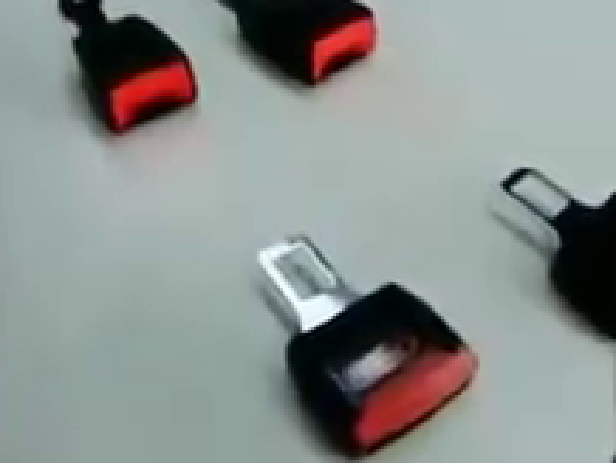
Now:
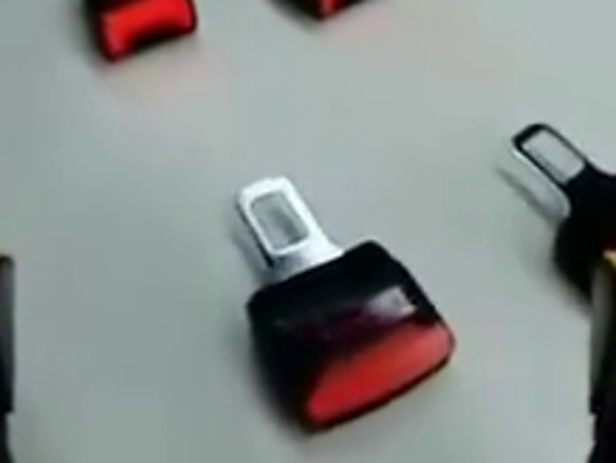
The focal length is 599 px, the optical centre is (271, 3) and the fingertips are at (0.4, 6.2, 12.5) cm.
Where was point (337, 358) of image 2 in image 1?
[378, 386]
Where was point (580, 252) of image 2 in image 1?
[576, 279]
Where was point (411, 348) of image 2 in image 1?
[442, 372]
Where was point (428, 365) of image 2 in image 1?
[457, 386]
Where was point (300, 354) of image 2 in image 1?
[342, 387]
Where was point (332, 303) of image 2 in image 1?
[364, 340]
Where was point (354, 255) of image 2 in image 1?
[378, 296]
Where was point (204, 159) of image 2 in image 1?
[219, 224]
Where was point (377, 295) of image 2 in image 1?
[405, 328]
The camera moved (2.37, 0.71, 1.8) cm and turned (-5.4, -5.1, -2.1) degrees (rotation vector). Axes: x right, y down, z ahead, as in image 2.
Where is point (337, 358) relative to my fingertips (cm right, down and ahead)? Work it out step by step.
Same point in image 1: (378, 386)
Lens distortion: too large to triangulate
Estimated depth ≈ 13.8 cm
Right of the camera ≈ 1.8 cm
Down from the camera ≈ 9.4 cm
Offset = (right, down, depth) - fingertips = (1.8, 9.4, 13.8) - (0.4, 6.2, 12.5) = (1.4, 3.2, 1.3) cm
Between the fingers? no
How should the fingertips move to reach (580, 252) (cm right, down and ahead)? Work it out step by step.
Same point in image 1: (576, 279)
Lens distortion: too large to triangulate
Estimated depth ≈ 17.0 cm
Right of the camera ≈ 10.4 cm
Down from the camera ≈ 8.4 cm
Offset = (right, down, depth) - fingertips = (10.4, 8.4, 17.0) - (0.4, 6.2, 12.5) = (10.0, 2.2, 4.5) cm
Between the fingers? no
